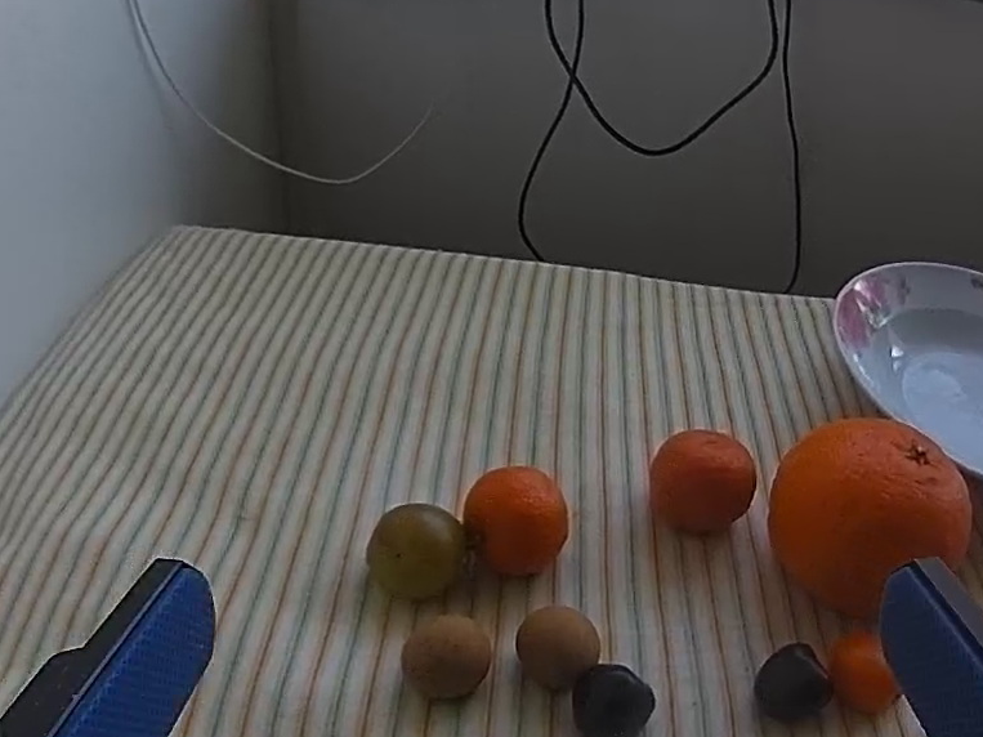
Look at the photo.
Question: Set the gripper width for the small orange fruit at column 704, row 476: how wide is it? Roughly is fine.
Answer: That'd be about 0.04 metres.

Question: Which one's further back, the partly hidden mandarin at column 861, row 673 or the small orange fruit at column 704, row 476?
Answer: Looks like the small orange fruit.

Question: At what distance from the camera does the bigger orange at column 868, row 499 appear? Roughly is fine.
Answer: The camera is 0.24 metres from the bigger orange at column 868, row 499.

